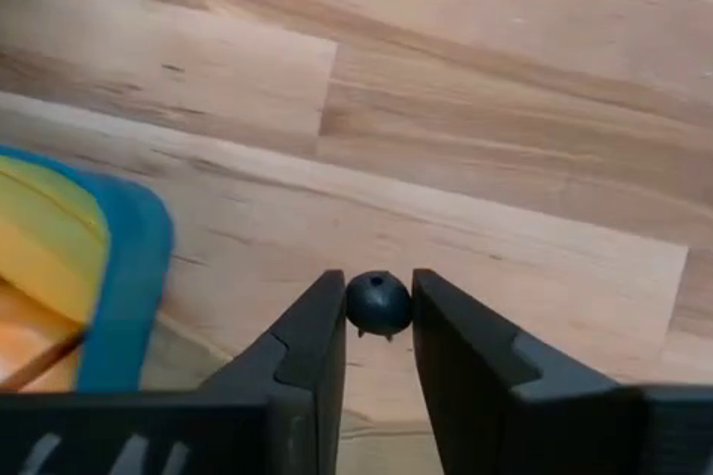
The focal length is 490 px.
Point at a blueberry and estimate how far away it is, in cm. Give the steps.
Pixel: (377, 295)
Edges: (378, 271), (378, 333)
Size in the image = 333 - 271 = 62 px
Actual size ≈ 1.3 cm
Distance from the camera = focal length * actual size / size in the image = 490 * 1.3 / 62 = 10.3 cm
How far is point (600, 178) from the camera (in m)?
0.179
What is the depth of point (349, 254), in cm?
18.0
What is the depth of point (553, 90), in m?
0.177
